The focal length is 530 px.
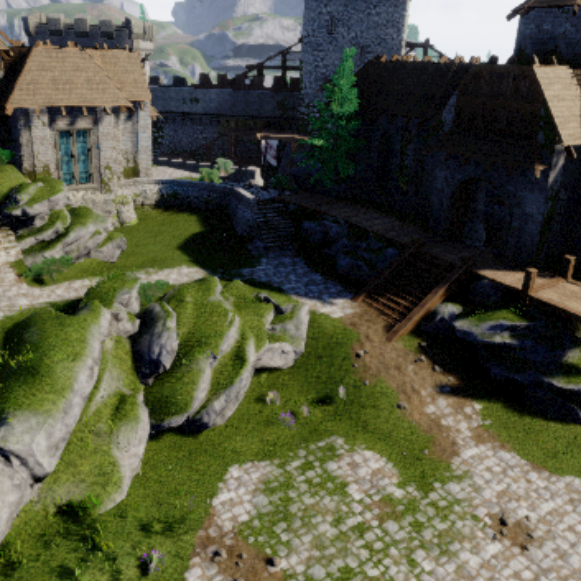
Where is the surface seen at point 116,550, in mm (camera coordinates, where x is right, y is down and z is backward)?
(-4663, 6763, -14789)

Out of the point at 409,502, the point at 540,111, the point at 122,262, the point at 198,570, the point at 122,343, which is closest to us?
the point at 198,570

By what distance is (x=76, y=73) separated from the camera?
29765 millimetres

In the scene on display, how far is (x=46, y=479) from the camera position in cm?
1595

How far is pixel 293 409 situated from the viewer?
21.2 meters

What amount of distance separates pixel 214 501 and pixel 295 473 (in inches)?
111

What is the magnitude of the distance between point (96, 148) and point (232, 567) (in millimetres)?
25398

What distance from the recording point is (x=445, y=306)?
23527 millimetres

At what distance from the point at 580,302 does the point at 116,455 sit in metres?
18.8

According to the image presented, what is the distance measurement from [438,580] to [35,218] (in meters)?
23.0

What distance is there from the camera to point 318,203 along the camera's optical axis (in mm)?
33918

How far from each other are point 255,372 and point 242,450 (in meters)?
4.01

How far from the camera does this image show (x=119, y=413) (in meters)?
18.1

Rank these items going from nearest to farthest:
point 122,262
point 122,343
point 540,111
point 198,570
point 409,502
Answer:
1. point 198,570
2. point 409,502
3. point 122,343
4. point 540,111
5. point 122,262

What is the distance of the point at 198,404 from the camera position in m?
19.5

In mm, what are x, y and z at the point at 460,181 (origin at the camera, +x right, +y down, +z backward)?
(8588, -5665, -26683)

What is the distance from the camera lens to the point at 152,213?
3567 cm

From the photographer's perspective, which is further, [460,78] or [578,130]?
[460,78]

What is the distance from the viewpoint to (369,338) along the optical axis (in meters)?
23.4

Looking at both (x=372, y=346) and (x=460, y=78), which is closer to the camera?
(x=372, y=346)

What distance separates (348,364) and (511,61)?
55.8 ft

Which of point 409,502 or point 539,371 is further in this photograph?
point 539,371

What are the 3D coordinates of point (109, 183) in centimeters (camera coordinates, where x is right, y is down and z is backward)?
(-1165, -698, -3270)
